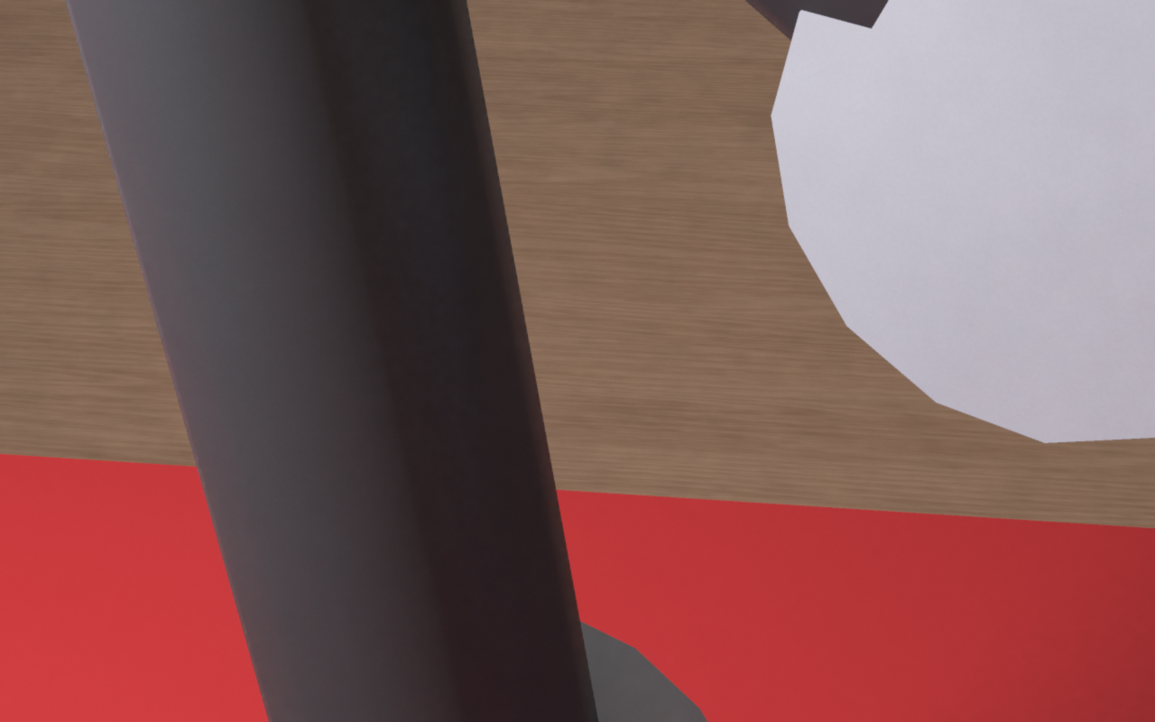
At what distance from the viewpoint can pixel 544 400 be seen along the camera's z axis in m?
2.21

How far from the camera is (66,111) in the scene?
2848 mm

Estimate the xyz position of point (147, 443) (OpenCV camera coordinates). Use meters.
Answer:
(-0.481, 0.092, 2.151)

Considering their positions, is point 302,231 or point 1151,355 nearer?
point 1151,355

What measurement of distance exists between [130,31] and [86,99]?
2603 mm

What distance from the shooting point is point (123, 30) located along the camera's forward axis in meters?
0.38

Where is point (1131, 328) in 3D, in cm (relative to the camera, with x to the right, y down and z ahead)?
(10.3, -0.6, 35.9)

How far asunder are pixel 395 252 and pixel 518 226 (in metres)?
2.15

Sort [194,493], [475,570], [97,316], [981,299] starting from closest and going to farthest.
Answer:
[981,299]
[475,570]
[194,493]
[97,316]

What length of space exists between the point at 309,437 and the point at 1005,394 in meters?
0.15

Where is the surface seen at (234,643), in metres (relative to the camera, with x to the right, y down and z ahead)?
(-0.149, 0.123, 0.835)

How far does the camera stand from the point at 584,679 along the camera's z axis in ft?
1.62

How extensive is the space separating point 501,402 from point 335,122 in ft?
0.27

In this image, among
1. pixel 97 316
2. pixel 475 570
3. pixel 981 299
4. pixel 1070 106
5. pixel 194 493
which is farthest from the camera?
pixel 97 316

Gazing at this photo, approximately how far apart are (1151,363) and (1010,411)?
0.113 feet

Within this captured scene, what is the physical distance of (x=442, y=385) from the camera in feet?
1.38

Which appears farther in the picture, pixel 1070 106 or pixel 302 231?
pixel 302 231

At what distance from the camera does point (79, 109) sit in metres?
2.85

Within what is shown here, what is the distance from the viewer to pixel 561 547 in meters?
0.48

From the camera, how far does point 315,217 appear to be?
15.53 inches

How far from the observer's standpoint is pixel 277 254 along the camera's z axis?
39.7 centimetres

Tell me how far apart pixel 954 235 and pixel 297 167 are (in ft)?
0.43
